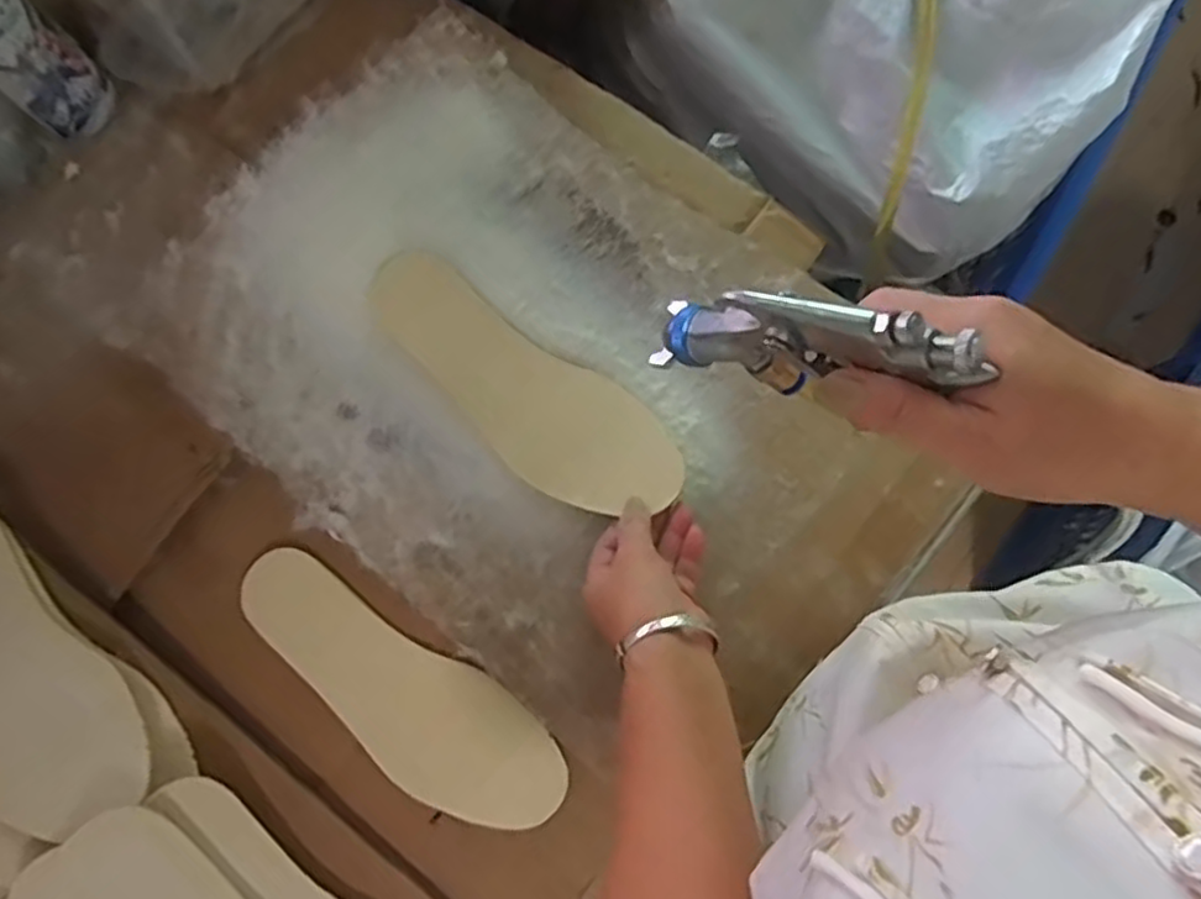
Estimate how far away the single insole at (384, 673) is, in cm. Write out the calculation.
Edges: (239, 590), (560, 807)
Real size ≈ 27.3 cm
Size in the image = √((560 - 239)² + (807 - 590)²) = 387 px
Focal length ≈ 770 px
Depth = focal length × real size / size in the image = 770 × 27.3 / 387 = 54.3 cm
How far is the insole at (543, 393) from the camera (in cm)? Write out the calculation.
Edges: (371, 282), (676, 500)
Real size ≈ 27.1 cm
Size in the image = √((676 - 371)² + (500 - 282)²) = 375 px
Depth = focal length × real size / size in the image = 770 × 27.1 / 375 = 55.6 cm
